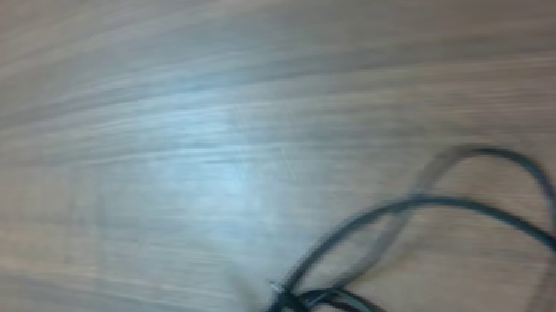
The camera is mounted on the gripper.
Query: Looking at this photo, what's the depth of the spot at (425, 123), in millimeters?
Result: 271 mm
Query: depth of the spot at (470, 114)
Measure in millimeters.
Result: 260 mm
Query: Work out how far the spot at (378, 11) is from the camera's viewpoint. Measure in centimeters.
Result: 29.0 cm
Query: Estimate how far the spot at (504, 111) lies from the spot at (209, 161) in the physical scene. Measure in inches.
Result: 7.1 in
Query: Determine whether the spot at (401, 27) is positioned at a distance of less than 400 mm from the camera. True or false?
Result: True
